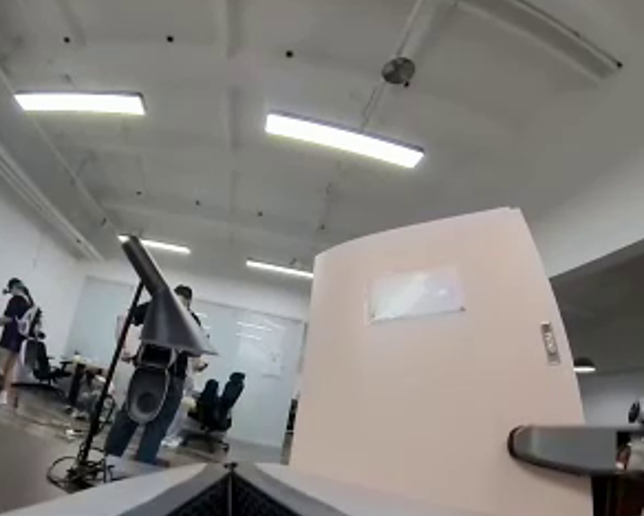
From where the picture was taken, the point at (78, 320) is about 4.80 m away.
Of the point at (254, 446) and the point at (204, 453), the camera is closer to the point at (204, 453).
From the viewpoint of this photo, the point at (184, 98) is 3.21 m away.
Checking the point at (117, 168) against the point at (252, 234), the farther from the camera turns out to be the point at (252, 234).
The point at (109, 170) appears at a camera distance of 4.44 m.
The actual distance between the point at (117, 168) and the point at (254, 446) is close to 5.05 m.
